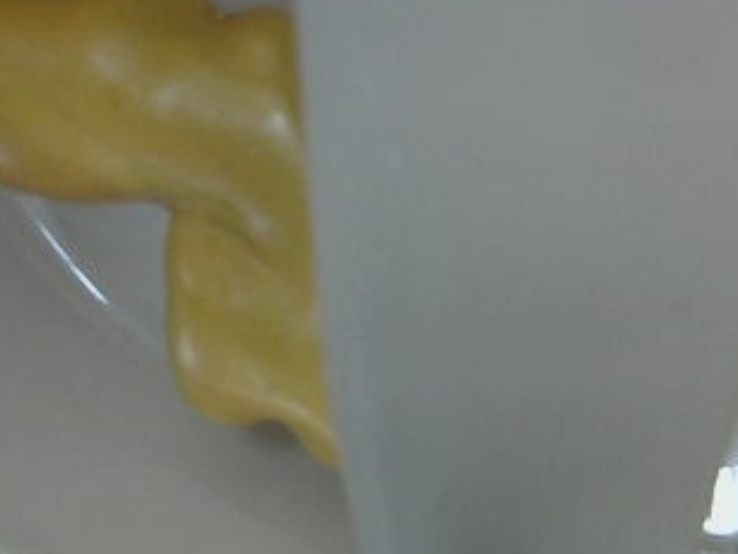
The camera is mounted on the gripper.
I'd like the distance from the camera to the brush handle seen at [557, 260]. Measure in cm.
Roughly 10.3 centimetres from the viewpoint.
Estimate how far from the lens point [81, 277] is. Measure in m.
It's 0.219 metres away.
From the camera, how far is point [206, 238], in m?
About 0.173 metres.
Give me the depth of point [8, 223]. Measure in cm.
That's 22.0 centimetres.
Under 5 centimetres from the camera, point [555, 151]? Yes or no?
no
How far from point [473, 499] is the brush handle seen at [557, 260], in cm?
Best guess: 2.7 centimetres.
